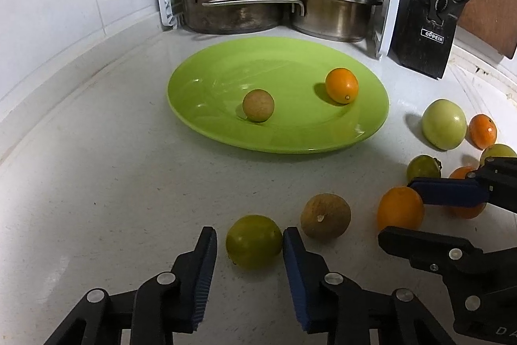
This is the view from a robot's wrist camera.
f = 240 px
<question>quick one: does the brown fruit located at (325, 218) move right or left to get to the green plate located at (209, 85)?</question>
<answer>left</answer>
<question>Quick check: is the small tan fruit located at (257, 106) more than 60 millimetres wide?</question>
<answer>No.</answer>
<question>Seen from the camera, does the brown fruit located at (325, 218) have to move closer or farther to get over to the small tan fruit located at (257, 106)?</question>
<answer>farther</answer>
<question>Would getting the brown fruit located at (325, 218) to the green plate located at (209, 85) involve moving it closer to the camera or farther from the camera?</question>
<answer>farther</answer>
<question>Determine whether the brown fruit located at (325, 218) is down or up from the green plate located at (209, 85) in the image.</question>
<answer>down</answer>
